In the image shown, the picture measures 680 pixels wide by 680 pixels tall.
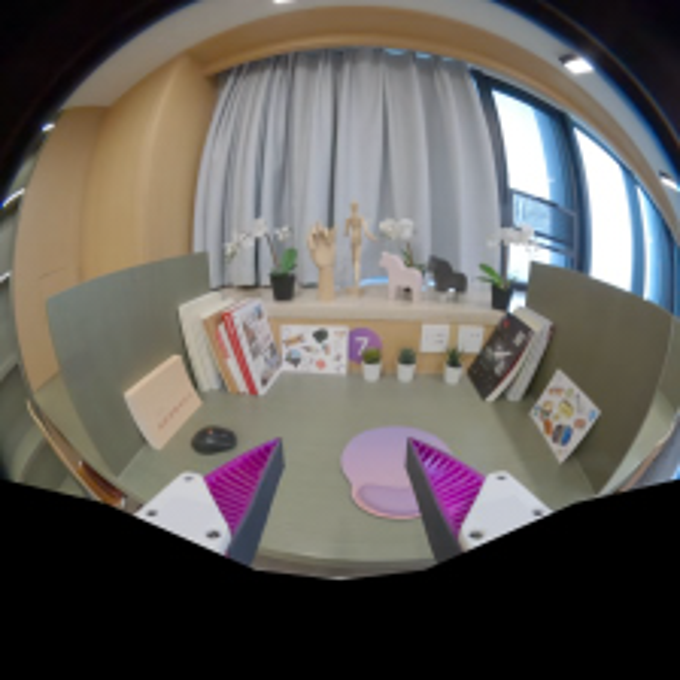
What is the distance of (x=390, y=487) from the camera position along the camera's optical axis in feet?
1.351

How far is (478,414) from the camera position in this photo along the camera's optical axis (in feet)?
2.006

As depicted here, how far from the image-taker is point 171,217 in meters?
0.887

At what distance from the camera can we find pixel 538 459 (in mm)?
417

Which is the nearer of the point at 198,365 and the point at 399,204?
the point at 198,365

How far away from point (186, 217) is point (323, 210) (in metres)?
0.646

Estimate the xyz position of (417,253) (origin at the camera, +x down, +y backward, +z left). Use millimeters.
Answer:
(-353, -1027, -317)

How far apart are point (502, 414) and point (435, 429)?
21.2 centimetres

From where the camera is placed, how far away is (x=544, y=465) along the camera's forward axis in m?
0.395

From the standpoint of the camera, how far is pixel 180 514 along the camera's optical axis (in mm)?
65

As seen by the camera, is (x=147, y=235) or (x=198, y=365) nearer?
(x=198, y=365)

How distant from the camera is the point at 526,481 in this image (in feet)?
1.228

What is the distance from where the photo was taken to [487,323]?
750 millimetres

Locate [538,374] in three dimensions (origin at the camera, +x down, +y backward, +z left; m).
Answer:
(0.105, -0.609, -0.579)

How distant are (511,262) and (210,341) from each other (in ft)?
4.615

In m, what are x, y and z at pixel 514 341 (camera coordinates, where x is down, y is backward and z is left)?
(0.007, -0.627, -0.485)

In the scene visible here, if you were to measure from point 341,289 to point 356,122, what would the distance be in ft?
2.597

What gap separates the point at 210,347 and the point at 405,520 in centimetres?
62.8

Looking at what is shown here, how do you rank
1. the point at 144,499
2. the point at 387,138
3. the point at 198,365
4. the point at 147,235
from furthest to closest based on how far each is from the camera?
1. the point at 387,138
2. the point at 147,235
3. the point at 198,365
4. the point at 144,499

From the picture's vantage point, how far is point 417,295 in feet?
2.657

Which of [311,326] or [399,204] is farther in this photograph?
[399,204]

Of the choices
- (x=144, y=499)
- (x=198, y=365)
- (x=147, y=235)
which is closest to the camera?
(x=144, y=499)

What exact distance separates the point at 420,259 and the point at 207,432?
969 mm
